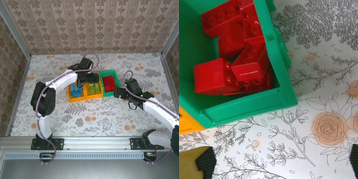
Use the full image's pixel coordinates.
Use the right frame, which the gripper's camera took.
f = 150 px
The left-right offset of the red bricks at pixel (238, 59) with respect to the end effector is 1.9 in to the left.
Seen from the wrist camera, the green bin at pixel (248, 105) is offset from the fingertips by 1.4 in to the left.
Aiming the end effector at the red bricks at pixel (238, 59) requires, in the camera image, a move up.
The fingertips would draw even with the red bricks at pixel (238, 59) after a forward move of 4.1 in.
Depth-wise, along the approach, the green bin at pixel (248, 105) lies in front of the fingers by 3.0 in.
